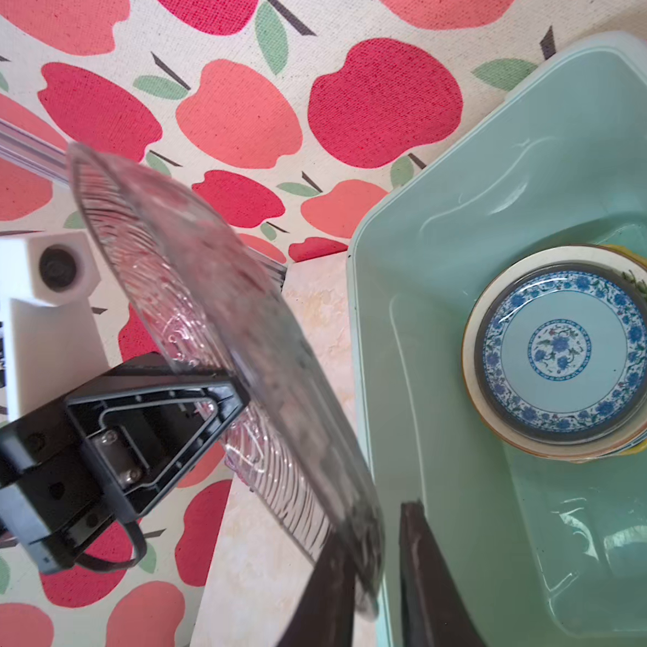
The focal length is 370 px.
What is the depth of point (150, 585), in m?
0.671
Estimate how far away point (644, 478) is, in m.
0.303
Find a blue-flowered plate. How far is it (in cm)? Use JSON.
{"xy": [566, 334], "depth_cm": 33.2}
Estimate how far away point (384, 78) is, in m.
0.367
